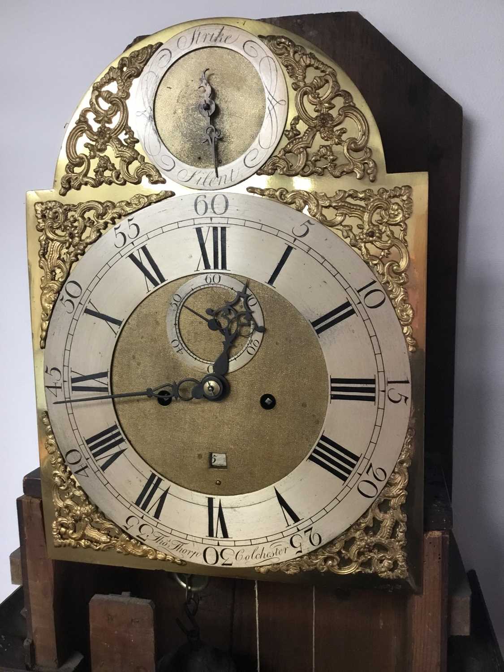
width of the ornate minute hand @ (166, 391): 0.015 meters
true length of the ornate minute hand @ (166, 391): 0.130 meters
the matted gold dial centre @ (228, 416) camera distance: 0.712 meters
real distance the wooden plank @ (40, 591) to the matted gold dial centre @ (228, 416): 0.219 meters
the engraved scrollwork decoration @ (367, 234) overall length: 0.168 meters
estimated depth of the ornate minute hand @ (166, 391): 0.717 meters
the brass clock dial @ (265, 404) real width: 0.289 meters
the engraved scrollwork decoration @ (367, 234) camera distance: 0.680 meters
